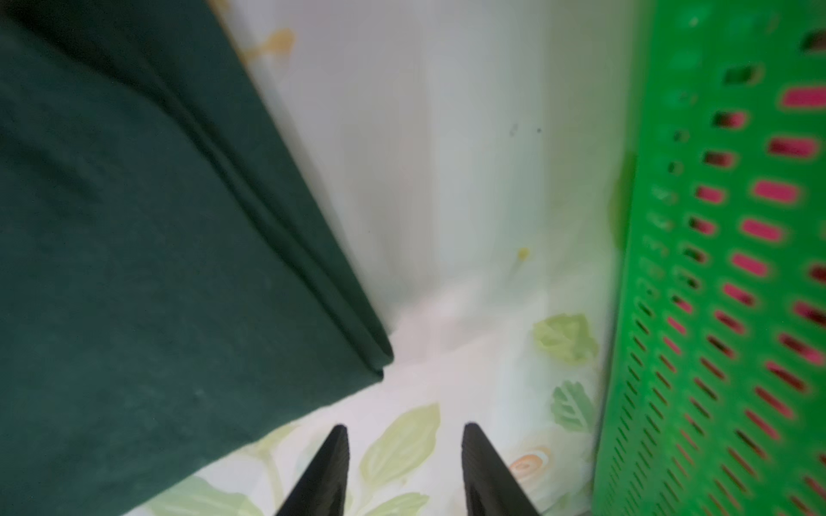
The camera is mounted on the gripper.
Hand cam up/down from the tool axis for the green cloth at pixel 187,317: Up
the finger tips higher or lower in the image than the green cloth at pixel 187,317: Lower
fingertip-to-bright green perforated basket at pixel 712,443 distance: 8.9 centimeters
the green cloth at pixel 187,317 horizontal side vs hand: Left
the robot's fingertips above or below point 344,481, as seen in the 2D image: Above
